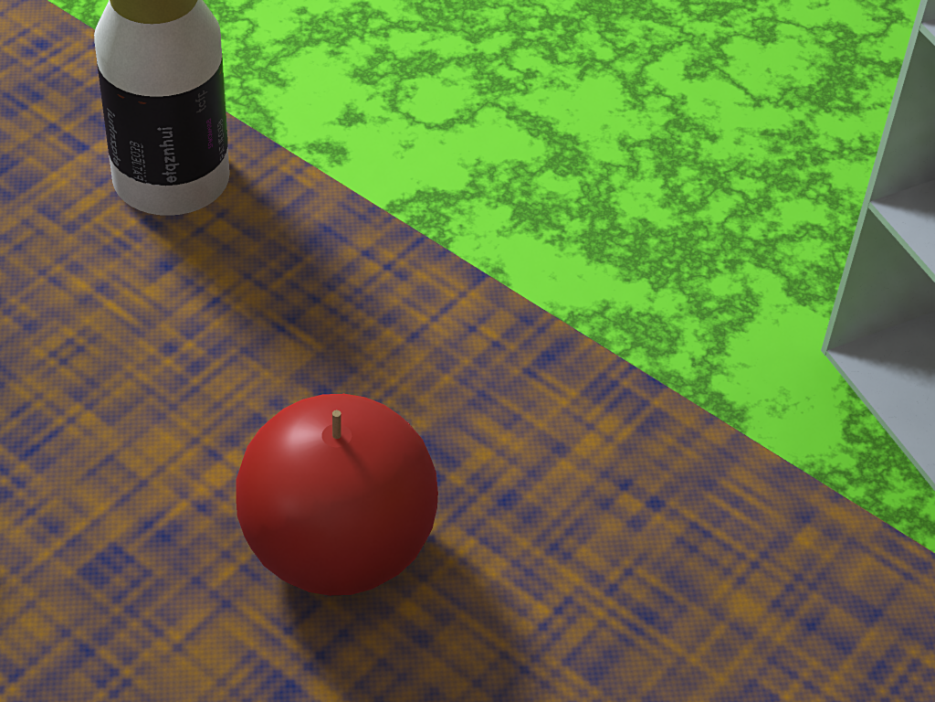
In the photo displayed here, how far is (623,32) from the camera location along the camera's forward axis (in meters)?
2.094

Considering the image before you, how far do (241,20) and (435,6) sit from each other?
219 mm

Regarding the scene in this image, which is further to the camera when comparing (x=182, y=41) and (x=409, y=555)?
(x=182, y=41)

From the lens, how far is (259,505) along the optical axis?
54.9 cm

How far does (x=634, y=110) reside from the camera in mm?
2007

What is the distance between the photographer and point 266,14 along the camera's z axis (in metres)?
2.085

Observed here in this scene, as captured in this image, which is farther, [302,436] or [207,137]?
[207,137]

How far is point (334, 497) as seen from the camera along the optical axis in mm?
540

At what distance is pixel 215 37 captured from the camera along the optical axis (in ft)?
2.126

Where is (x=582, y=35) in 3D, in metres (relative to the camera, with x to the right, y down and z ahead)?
(0.128, -0.352, 2.087)

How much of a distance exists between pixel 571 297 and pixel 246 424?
3.973ft

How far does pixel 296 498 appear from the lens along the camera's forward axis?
0.542m

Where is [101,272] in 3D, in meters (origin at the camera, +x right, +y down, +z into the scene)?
(-0.130, -0.028, 0.666)

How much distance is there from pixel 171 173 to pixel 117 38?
2.23 inches

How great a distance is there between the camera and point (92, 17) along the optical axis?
6.779 ft

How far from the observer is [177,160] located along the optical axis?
26.28 inches

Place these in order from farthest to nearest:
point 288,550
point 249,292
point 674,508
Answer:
point 249,292 → point 674,508 → point 288,550

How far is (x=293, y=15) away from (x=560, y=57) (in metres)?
0.301

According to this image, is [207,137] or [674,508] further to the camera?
[207,137]

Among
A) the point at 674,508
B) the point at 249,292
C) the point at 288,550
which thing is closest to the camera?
the point at 288,550

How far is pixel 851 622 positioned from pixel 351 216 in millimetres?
237

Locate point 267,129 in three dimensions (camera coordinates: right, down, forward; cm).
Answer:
(-20.9, -23.2, 195.9)
